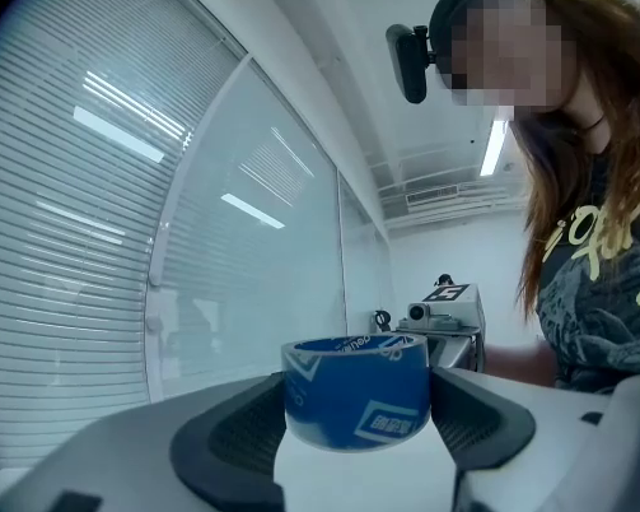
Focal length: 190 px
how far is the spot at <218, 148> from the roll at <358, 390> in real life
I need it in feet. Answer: 2.7
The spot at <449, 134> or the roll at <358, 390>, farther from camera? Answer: spot at <449, 134>
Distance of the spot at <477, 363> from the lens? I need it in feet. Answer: 0.5
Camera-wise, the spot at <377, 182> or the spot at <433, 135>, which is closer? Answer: spot at <433, 135>
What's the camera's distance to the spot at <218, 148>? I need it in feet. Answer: 2.1
